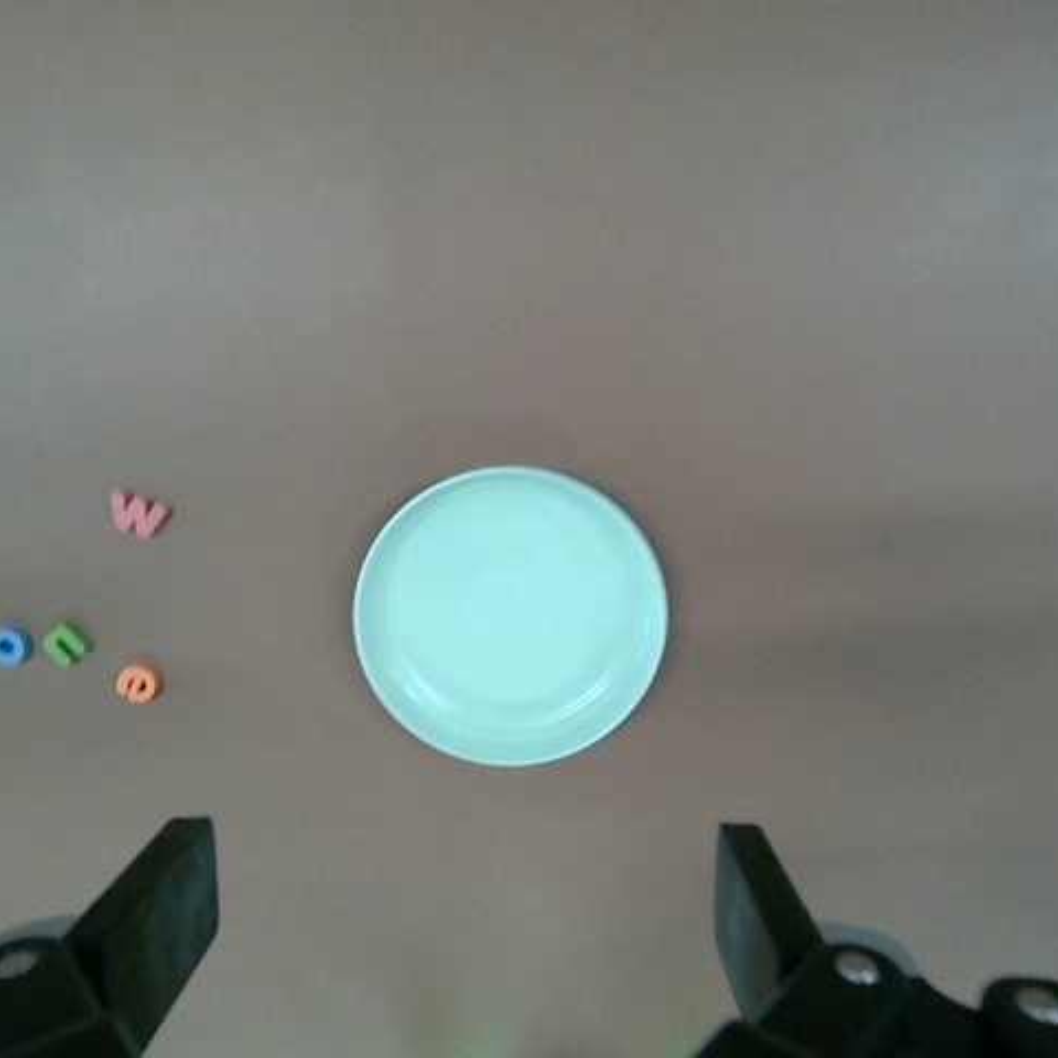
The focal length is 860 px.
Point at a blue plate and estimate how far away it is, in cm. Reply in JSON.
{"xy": [512, 594], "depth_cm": 55.7}
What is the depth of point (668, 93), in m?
0.495
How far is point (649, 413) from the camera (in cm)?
53.3
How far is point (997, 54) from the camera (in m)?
0.486
